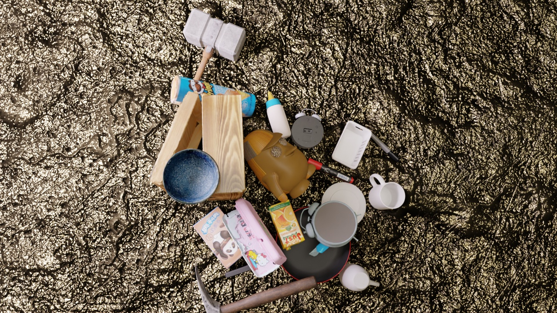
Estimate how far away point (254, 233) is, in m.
1.00
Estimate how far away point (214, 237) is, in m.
1.09
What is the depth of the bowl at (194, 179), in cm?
83.6
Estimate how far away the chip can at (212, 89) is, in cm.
111.2
